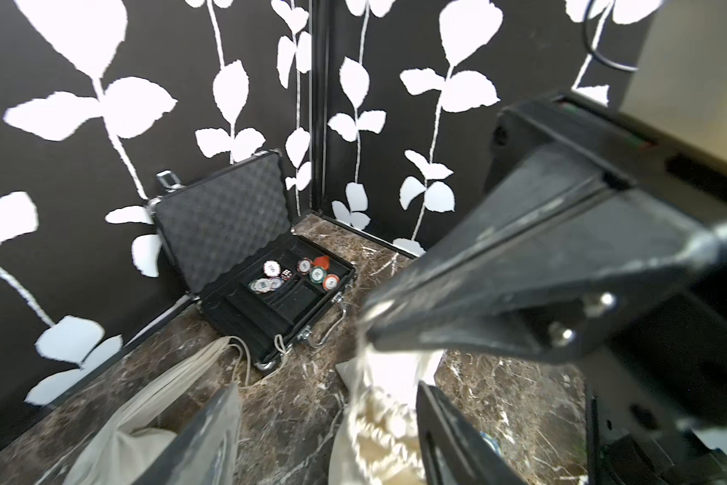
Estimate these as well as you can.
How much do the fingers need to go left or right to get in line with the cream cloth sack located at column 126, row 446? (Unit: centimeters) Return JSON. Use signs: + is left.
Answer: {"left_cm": 21.8}
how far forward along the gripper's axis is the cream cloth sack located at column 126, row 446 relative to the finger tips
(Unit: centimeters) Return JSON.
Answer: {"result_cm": 11.2}
